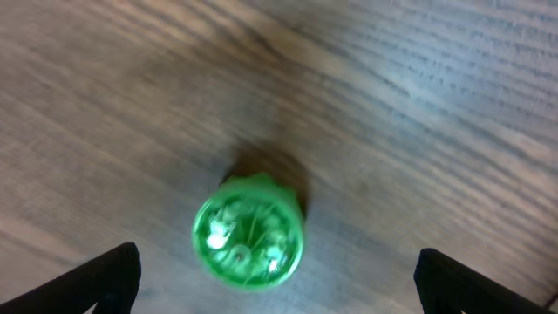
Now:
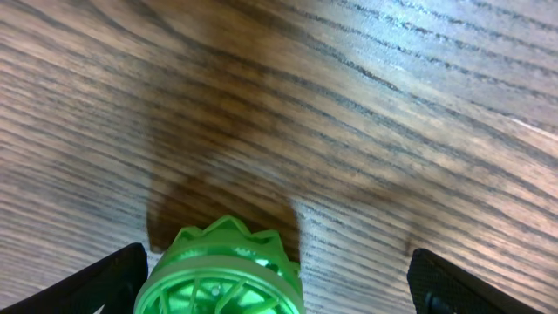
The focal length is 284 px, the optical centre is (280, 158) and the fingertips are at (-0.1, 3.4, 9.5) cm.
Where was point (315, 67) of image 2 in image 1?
[355, 76]
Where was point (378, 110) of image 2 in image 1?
[396, 107]
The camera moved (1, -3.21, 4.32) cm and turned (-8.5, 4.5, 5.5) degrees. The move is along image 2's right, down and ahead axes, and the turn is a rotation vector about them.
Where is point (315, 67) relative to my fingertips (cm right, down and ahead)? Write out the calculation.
Match in image 1: (355, 76)
Lens distortion: small
With the camera's turn undone = (355, 76) rotated by (8.5, -4.5, -5.5) degrees = (325, 24)
Disparity in y = 24 - 67 = -43 px
Pixels from centre = 24 - 158 = -134 px
Depth = (focal length × move down - pixels from centre × move ahead) / disparity = (284 × (-3.21) - (-134) × 4.32) / (-43) = (-911.64 - (-578.88)) / (-43) = -332.76 / (-43) = 7.7 cm
Right of the camera = (x - centre x) × depth / focal length = (315 - 280) × 7.7 / 284 = 0.9 cm
Down from the camera = (y - centre y) × depth / focal length = (67 - 158) × 7.7 / 284 = -2.5 cm
Offset = (right, down, depth) - fingertips = (0.9, -2.5, 7.7) - (-0.1, 3.4, 9.5) = (1.0, -5.9, -1.8) cm
Would the fingertips close on that exact spot? no
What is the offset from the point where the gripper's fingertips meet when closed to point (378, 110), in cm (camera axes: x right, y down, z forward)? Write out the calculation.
Match in image 1: (396, 107)
Lens distortion: small
With the camera's turn undone = (396, 107) rotated by (8.5, -4.5, -5.5) degrees = (367, 54)
Disparity in y = 54 - 110 = -56 px
Pixels from centre = 54 - 158 = -104 px
Depth = (focal length × move down - pixels from centre × move ahead) / disparity = (284 × (-3.21) - (-104) × 4.32) / (-56) = (-911.64 - (-449.28)) / (-56) = -462.36 / (-56) = 8.3 cm
Right of the camera = (x - centre x) × depth / focal length = (378 - 280) × 8.3 / 284 = 2.9 cm
Down from the camera = (y - centre y) × depth / focal length = (110 - 158) × 8.3 / 284 = -1.4 cm
Offset = (right, down, depth) - fingertips = (2.9, -1.4, 8.3) - (-0.1, 3.4, 9.5) = (3.0, -4.8, -1.2) cm
Would the fingertips close on that exact spot? no
